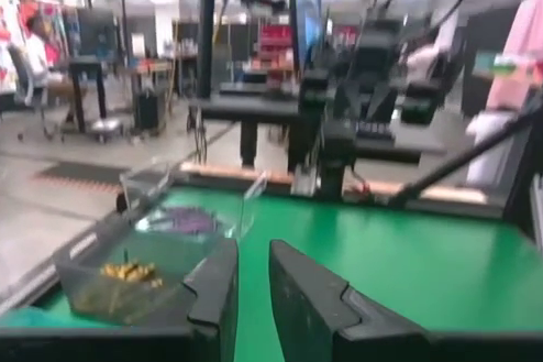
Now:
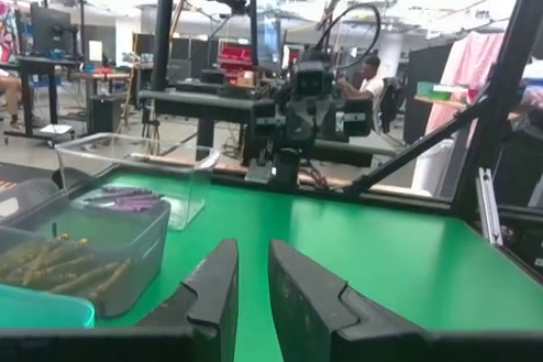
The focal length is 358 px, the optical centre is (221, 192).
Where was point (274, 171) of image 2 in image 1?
[318, 182]
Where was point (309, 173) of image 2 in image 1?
[354, 184]
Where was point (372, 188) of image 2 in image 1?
[419, 197]
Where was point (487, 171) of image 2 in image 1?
out of view
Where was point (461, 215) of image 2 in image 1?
[514, 220]
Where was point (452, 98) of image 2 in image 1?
[516, 71]
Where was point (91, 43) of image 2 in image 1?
[133, 36]
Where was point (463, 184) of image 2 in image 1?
[516, 191]
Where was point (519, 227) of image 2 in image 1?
out of view
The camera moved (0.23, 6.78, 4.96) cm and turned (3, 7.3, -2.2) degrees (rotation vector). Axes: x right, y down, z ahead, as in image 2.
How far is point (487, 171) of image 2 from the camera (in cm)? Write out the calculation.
Match in image 1: out of view, so can't triangulate
Depth ≈ 67.4 cm
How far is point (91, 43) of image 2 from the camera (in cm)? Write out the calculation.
Match in image 1: (133, 36)
Lens distortion: small
Without the rotation = (133, 36) rotated by (-3, -7.3, 2.2) degrees = (91, 48)
Parallax in y = 48 - 43 = 5 px, too small to triangulate
Depth ≈ 481.0 cm
